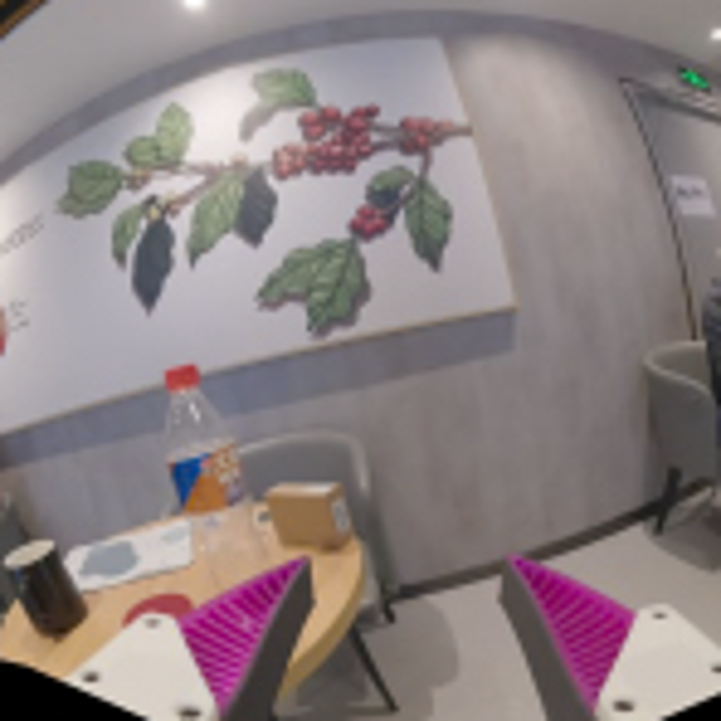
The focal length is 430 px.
Prompt: Which is further off, the point at (552, 153) or the small brown box located at (309, 513)?
Response: The point at (552, 153)

Prompt: Looking at this photo, what's the depth of the bottle located at (192, 440)?
Response: 0.32m

Prompt: Range to the point at (202, 255)?
Response: 1.41m

